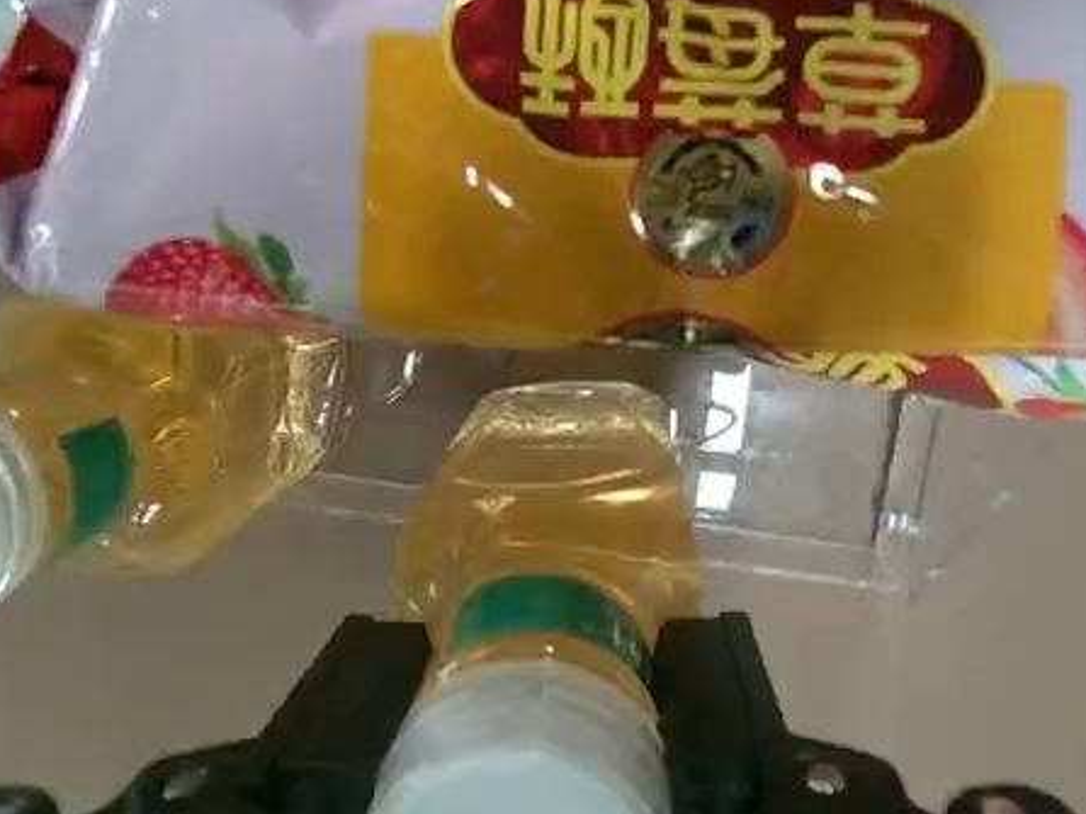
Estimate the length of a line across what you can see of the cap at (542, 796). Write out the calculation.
Real size ≈ 3.2 cm
Opposite edges: (375, 796), (666, 796)
Size in pixels = 666 - 375 = 291 px
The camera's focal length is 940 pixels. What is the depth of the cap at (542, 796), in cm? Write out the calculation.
Distance from the camera = focal length * real size / size in pixels = 940 * 3.2 / 291 = 10.3 cm
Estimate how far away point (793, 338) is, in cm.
11.2
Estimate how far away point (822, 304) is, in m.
0.110
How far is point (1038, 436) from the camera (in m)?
0.289
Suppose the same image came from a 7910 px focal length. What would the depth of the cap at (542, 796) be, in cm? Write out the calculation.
Distance from the camera = focal length * real size / size in pixels = 7910 * 3.2 / 291 = 87.0 cm
